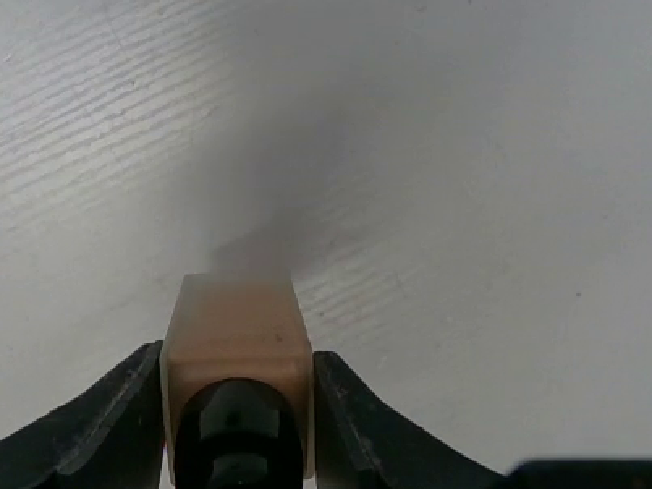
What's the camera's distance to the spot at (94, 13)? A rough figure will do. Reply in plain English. The estimated depth of the spot at (94, 13) from the camera is 18 cm.
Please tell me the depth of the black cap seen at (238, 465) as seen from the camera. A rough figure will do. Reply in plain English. The camera is separated from the black cap seen at (238, 465) by 10 cm.
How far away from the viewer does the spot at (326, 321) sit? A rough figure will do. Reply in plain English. Relative to the camera, the spot at (326, 321) sits at a depth of 22 cm.
